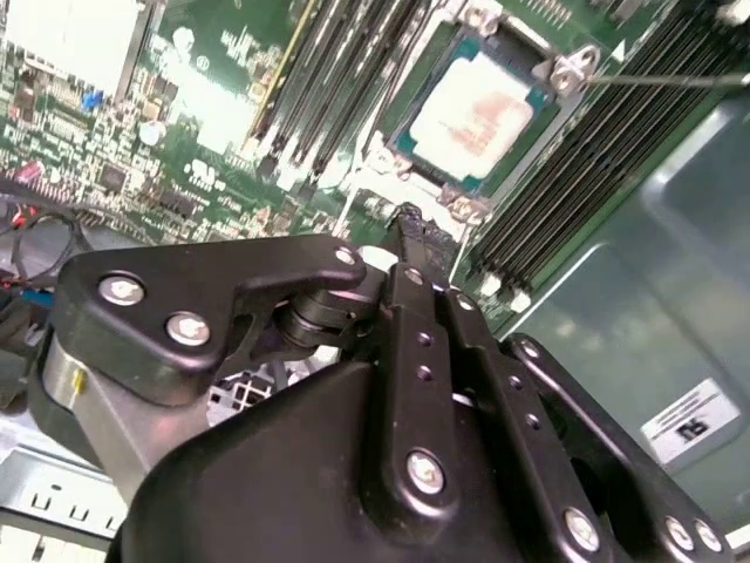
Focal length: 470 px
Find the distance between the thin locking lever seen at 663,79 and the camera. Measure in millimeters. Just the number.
196
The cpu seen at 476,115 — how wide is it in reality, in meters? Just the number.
0.043
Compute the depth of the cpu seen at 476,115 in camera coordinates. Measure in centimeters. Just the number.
20.0
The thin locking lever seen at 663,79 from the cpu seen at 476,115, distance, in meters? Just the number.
0.081
